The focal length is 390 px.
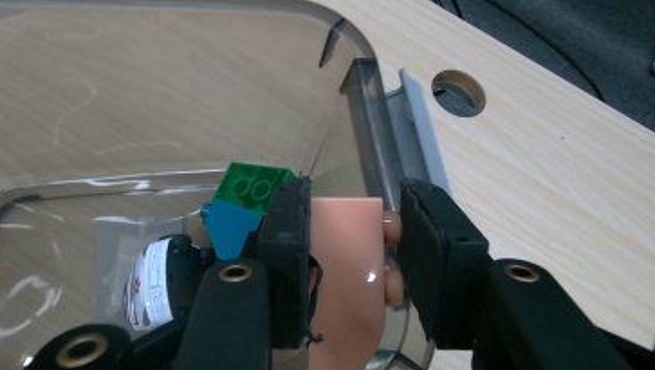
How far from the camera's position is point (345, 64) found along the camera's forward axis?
168mm

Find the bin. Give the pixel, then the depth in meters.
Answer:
(165, 83), 0.196 meters

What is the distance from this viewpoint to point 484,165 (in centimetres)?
31.2

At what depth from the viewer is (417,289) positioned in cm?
8.9

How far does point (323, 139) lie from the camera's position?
0.673 feet

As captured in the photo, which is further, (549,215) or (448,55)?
(448,55)

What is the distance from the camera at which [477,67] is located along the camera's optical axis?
0.355 m

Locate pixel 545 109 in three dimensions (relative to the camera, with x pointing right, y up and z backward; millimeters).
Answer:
(194, 68, -349)

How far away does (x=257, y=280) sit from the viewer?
0.069 metres

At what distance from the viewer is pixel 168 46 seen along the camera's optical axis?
0.173 m

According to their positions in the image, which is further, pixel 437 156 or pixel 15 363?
pixel 15 363

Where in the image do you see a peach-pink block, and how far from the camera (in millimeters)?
(347, 284), 98 millimeters

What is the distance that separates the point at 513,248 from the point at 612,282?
0.080 m

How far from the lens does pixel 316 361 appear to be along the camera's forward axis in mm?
96

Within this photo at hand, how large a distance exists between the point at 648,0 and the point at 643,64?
0.380 meters

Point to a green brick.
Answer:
(251, 185)

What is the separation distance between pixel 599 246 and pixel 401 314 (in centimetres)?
27.3

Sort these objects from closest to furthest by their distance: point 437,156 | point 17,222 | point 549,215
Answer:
point 437,156 < point 17,222 < point 549,215

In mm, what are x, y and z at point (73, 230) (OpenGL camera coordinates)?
(-155, -27, -235)

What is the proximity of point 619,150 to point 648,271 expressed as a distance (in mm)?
107
